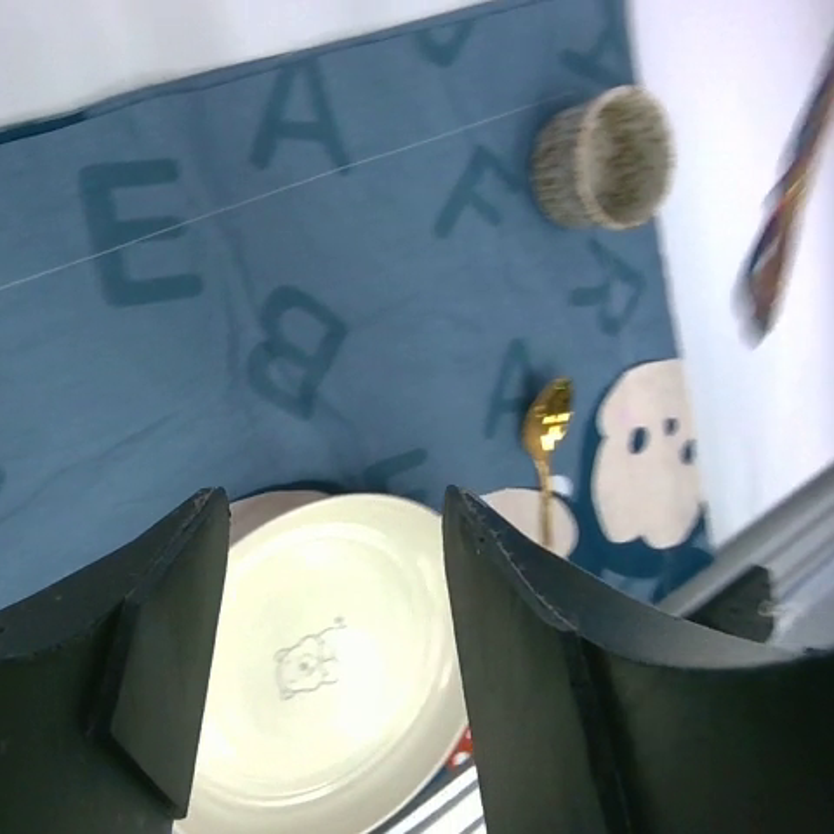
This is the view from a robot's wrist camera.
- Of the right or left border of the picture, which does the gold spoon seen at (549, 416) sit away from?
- left
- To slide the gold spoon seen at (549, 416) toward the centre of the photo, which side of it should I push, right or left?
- right
